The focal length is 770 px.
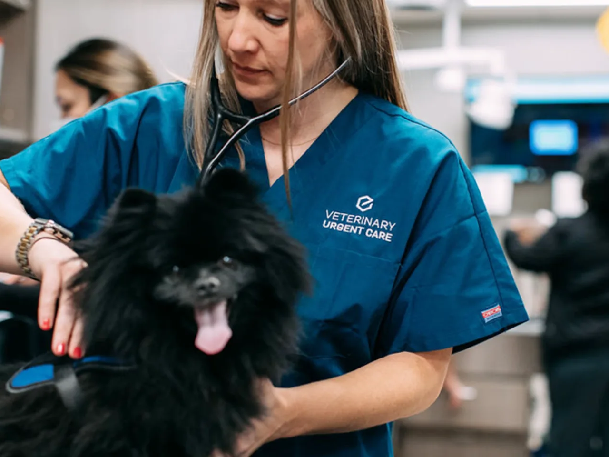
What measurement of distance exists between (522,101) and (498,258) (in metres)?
6.12

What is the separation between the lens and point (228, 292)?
88 centimetres

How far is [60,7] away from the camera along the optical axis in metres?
2.68

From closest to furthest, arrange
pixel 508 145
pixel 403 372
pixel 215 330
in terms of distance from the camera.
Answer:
pixel 215 330, pixel 403 372, pixel 508 145

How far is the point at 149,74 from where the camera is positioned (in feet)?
7.62

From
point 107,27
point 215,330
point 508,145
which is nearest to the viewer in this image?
point 215,330

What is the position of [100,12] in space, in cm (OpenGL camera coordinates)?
(-79, 84, -300)

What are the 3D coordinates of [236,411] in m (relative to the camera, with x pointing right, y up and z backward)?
(-0.08, -0.22, -0.95)

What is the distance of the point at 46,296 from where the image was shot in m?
0.93

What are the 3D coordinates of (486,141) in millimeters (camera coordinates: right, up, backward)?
(1621, 776, -6880)

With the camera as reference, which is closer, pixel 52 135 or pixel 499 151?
pixel 52 135

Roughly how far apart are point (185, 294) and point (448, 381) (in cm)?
359

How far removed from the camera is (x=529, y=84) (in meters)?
6.99

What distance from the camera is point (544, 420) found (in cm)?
663

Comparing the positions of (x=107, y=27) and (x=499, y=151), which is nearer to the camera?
(x=107, y=27)

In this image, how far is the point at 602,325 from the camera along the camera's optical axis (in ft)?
11.6

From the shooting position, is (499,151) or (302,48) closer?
(302,48)

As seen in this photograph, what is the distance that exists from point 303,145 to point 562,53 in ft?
20.9

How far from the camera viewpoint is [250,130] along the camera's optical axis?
1226 millimetres

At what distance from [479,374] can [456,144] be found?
3.02 m

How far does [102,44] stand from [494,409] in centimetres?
317

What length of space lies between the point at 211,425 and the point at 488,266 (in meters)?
0.49

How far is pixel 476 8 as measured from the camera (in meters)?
6.65
